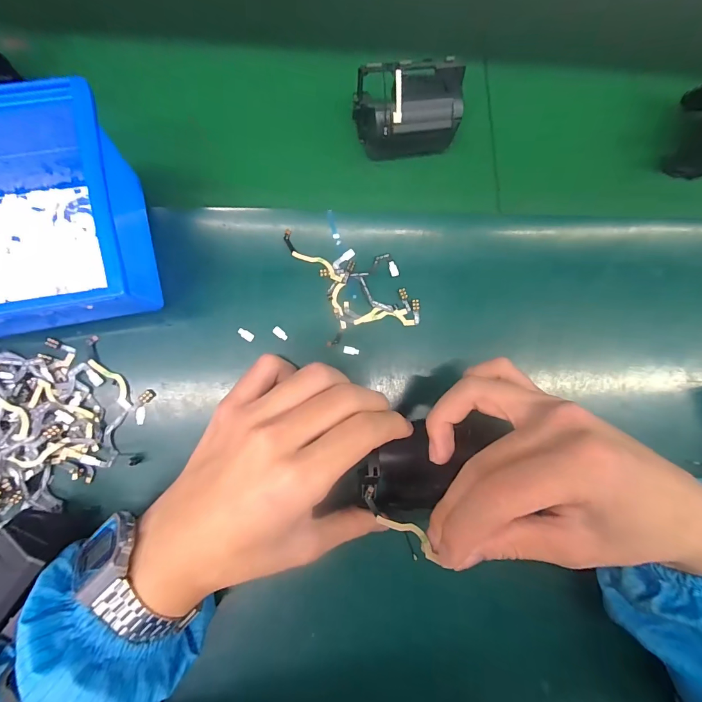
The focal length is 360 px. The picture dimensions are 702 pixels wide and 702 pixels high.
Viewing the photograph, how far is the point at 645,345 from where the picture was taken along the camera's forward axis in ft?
0.91

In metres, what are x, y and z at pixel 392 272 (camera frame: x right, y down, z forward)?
(0.029, -0.055, 0.253)

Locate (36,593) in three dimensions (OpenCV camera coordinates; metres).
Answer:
(-0.151, 0.117, 0.173)

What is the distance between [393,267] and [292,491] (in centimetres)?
16.2

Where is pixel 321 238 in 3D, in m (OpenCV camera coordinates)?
(-0.020, -0.078, 0.249)

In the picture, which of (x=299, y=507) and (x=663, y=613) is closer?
(x=299, y=507)

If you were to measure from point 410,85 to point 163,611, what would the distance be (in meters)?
0.33

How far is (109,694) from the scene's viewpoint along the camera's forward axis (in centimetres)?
15.5

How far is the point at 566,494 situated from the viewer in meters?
0.15

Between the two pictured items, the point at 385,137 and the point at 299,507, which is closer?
the point at 299,507

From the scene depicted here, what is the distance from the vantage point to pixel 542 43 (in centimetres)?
46.4

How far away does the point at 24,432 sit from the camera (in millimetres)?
216

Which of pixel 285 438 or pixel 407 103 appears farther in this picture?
pixel 407 103

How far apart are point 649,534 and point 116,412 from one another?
29.2 cm

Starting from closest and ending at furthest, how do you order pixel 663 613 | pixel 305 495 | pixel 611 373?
1. pixel 305 495
2. pixel 663 613
3. pixel 611 373

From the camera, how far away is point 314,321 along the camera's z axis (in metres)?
0.25

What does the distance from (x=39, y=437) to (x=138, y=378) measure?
0.211 ft

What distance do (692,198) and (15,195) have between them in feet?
5.07

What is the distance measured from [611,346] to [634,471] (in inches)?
5.98

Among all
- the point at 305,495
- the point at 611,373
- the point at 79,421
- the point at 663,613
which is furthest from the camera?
the point at 611,373

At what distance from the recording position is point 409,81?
23.5 cm

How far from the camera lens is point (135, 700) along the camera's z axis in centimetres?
16.2

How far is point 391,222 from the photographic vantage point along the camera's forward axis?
257mm
